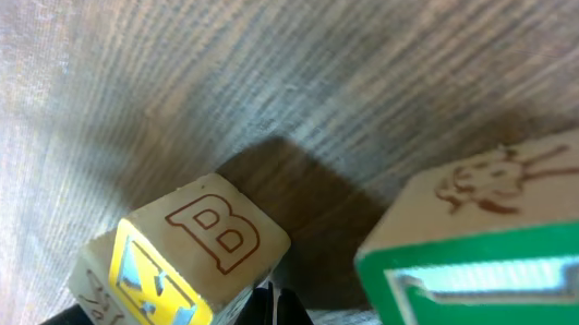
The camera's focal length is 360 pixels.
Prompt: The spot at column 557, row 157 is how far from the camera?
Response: Approx. 4.7 centimeters.

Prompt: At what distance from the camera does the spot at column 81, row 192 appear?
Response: Approx. 14.6 centimeters.

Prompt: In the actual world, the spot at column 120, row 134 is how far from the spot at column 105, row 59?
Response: Approx. 2.4 centimeters.

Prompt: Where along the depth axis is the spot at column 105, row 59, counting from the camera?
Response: Approx. 10.8 centimeters.

